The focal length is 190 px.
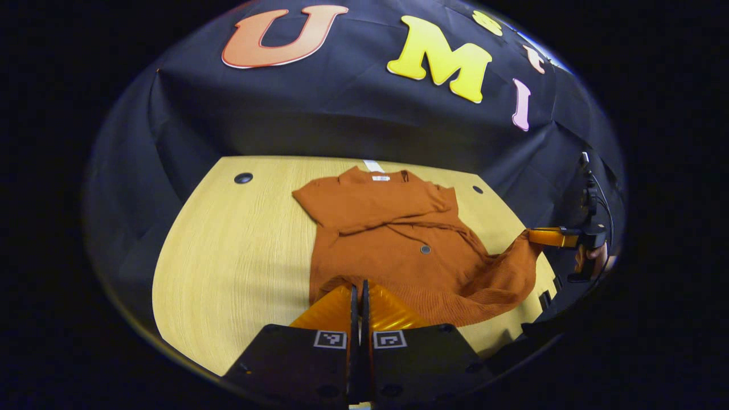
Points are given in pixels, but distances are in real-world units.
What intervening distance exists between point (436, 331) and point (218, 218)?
43.0 centimetres

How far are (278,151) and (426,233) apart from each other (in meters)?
0.523

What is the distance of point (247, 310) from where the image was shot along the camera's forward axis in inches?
7.50

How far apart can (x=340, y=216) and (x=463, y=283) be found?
295 millimetres

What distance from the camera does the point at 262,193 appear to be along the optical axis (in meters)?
0.399

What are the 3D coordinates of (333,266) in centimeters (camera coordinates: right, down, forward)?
(-5.0, 11.1, 28.9)

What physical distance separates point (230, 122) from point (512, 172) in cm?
129.1

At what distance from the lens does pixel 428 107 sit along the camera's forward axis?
45.7 cm

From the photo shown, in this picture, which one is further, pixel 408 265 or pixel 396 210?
pixel 396 210

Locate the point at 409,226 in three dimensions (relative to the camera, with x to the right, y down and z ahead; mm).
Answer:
(103, 46, 396)

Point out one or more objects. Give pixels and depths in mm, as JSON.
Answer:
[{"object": "rust-orange knit garment", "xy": [392, 245], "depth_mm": 346}, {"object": "wooden table", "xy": [227, 255], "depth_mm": 251}]

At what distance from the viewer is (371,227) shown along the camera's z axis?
1.223ft

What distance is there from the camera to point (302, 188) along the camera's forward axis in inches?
16.42

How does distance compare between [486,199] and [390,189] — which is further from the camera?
[486,199]

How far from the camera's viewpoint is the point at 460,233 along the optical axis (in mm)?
410

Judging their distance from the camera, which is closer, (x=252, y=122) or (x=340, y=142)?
(x=252, y=122)

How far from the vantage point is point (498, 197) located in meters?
0.675

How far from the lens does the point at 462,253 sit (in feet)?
1.180
